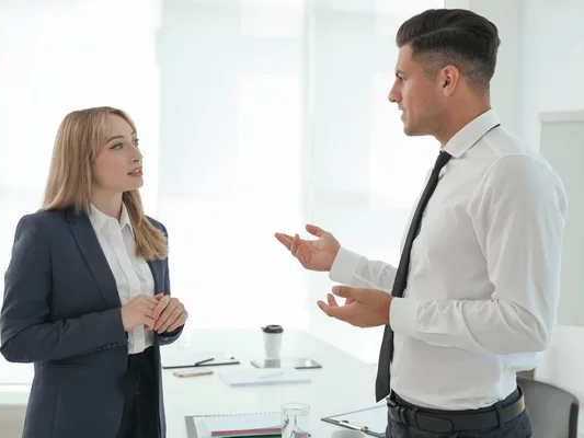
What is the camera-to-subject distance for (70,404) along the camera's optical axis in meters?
1.86

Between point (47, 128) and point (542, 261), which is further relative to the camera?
point (47, 128)

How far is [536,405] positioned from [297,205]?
2.87m

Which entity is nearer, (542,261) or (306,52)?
(542,261)

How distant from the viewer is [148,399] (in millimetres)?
1943

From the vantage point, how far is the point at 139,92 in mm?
4636

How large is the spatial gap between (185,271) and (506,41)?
2915 mm

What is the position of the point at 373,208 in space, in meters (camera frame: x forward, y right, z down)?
(5.03, 0.64, -0.08)

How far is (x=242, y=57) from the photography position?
4.80 m

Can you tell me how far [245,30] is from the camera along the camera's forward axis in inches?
189

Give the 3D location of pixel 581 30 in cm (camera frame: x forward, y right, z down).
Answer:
(397, 179, -117)

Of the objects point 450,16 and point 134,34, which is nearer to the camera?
point 450,16

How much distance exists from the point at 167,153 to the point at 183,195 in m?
0.33

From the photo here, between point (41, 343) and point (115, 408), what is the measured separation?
0.97 feet

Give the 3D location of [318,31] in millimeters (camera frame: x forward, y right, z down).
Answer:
(4921, 202, -1446)

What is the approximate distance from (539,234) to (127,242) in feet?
4.43

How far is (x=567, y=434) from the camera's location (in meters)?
2.15

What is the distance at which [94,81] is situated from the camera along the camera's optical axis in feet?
15.0

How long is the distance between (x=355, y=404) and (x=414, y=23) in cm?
117

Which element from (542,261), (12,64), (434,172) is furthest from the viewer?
(12,64)

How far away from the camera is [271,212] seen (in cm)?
491

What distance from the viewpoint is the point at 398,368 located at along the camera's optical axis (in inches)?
62.3

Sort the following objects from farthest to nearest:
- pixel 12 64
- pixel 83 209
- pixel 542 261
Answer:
pixel 12 64, pixel 83 209, pixel 542 261
